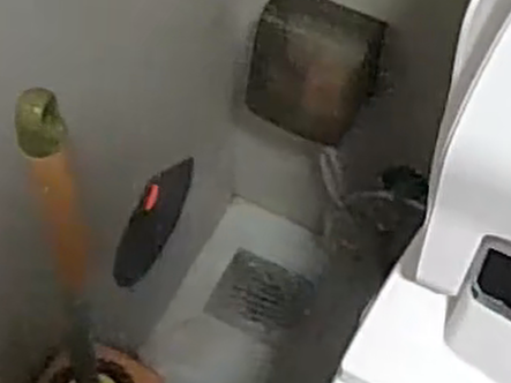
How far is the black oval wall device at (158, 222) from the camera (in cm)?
91.9
